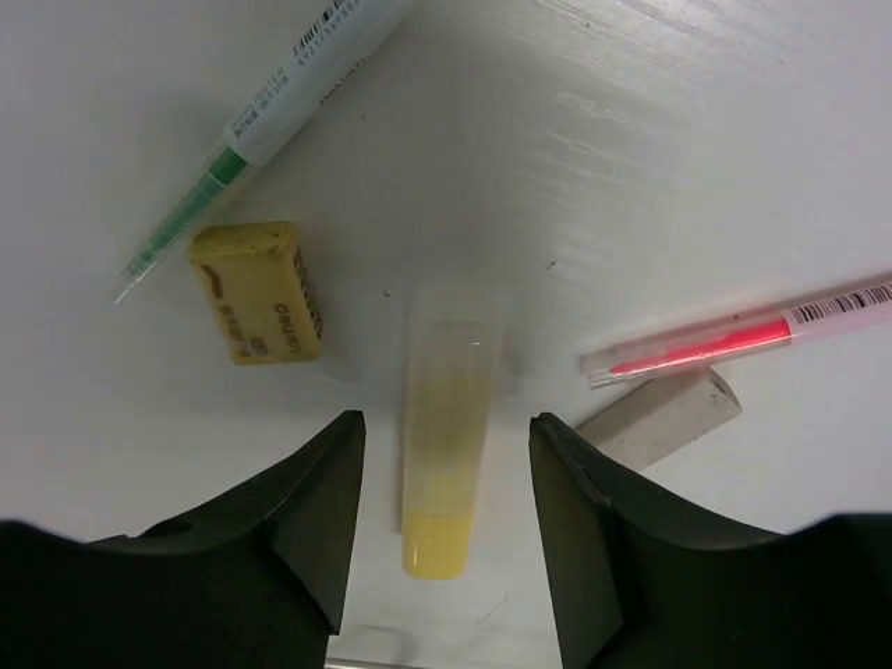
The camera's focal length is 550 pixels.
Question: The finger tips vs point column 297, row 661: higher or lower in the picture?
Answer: In the picture, the finger tips appear higher than point column 297, row 661.

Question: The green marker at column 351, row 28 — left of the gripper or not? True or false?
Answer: True.

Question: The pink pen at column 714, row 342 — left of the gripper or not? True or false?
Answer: False.

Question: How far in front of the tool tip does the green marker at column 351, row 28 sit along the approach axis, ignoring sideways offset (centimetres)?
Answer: About 2.2 cm along the axis.

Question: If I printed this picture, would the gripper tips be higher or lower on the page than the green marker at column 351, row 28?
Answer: In the picture, the gripper tips appear lower than the green marker at column 351, row 28.

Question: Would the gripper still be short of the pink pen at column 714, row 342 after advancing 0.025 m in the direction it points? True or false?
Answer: False.

